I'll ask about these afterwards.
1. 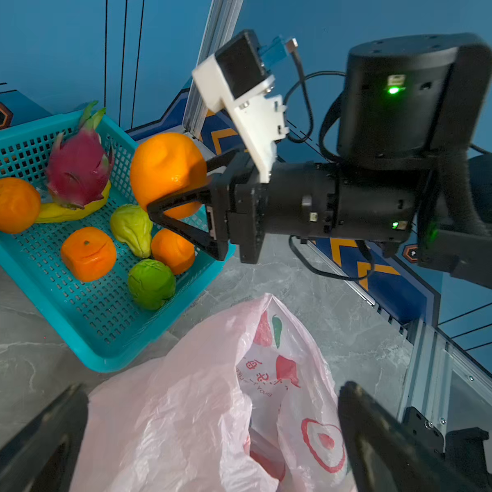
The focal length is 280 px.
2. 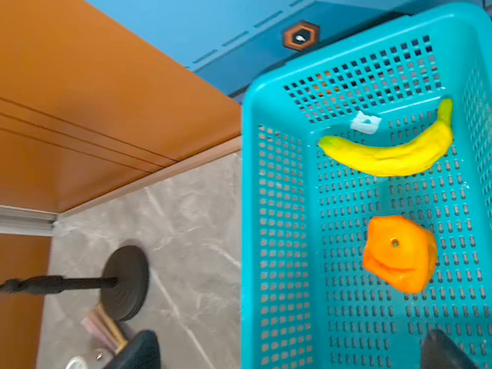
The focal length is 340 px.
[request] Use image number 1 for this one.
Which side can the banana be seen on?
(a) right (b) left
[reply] b
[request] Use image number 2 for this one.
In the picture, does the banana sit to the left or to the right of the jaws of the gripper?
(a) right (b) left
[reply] a
